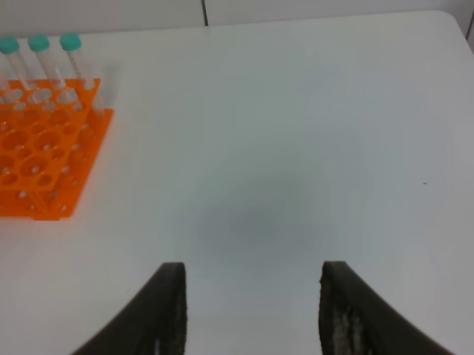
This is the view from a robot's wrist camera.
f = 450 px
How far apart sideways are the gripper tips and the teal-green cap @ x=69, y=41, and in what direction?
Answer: 16.4 cm left
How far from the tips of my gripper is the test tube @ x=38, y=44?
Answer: 44.4 cm
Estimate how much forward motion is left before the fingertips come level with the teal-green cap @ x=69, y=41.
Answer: 39.3 cm
